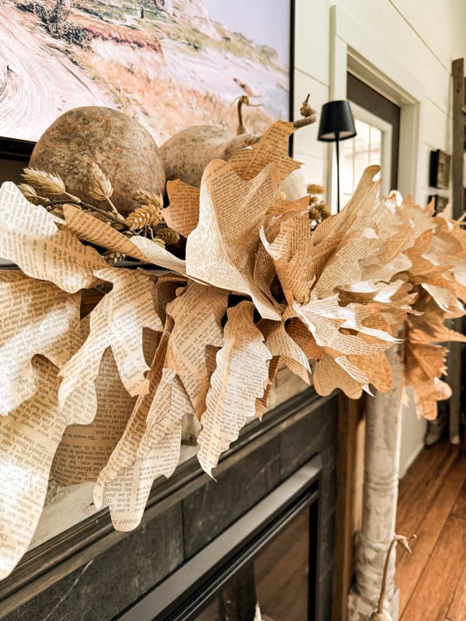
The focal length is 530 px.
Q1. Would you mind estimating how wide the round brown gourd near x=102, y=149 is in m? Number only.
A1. 0.16

